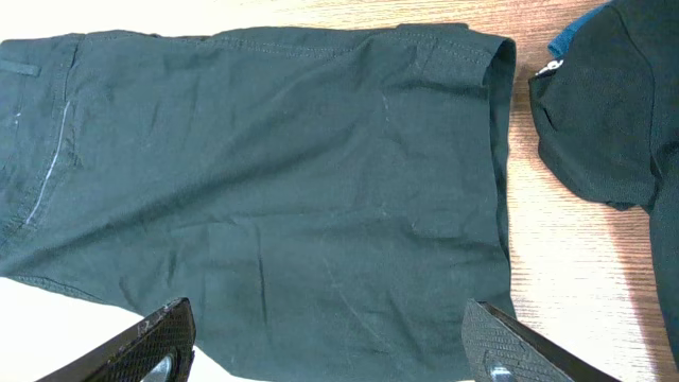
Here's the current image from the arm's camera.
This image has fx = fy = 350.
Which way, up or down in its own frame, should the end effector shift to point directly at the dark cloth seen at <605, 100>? up
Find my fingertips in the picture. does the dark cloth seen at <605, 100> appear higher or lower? higher
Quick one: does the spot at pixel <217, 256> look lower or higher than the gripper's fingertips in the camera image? higher
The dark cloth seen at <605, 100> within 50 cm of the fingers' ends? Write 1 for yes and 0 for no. 1
